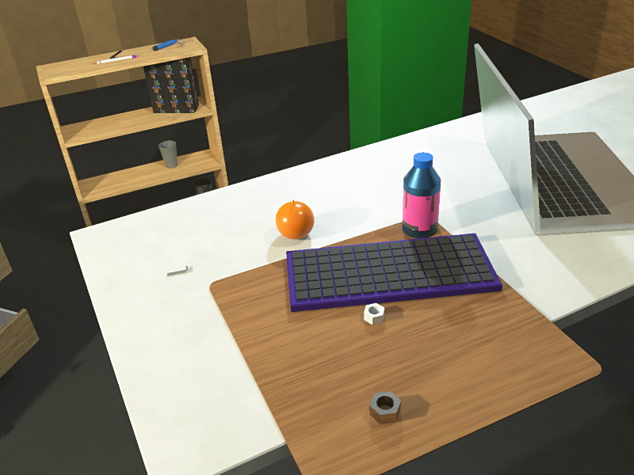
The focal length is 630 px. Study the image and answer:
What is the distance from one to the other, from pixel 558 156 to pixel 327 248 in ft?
1.687

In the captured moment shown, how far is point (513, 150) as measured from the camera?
101.7cm

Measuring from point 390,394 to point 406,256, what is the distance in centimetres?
26.9

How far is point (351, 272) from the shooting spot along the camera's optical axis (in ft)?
3.018

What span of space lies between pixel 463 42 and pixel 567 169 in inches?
50.16

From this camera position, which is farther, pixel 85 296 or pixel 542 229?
pixel 85 296

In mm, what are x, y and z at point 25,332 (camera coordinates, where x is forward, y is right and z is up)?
(1772, -823, -268)

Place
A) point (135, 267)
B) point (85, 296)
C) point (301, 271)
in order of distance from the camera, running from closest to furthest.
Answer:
point (301, 271)
point (135, 267)
point (85, 296)

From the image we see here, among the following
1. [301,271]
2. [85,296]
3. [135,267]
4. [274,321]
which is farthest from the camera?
[85,296]

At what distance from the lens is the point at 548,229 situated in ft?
3.267

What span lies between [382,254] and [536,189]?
254 mm

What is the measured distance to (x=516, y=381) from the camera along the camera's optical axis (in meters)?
0.758

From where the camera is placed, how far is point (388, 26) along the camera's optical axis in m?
2.097

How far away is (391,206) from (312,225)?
0.163 meters

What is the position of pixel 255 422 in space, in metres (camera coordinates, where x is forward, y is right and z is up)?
(0.734, -0.072, -0.217)

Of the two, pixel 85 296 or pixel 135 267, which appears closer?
pixel 135 267

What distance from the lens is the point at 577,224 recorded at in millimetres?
1000

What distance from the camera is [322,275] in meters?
0.919

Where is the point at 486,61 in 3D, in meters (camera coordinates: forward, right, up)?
(1.077, 0.291, 0.303)

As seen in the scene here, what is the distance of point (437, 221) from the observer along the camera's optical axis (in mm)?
1009

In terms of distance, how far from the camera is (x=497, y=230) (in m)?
1.019

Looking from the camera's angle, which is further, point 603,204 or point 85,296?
point 85,296

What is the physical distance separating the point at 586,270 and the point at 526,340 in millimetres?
188
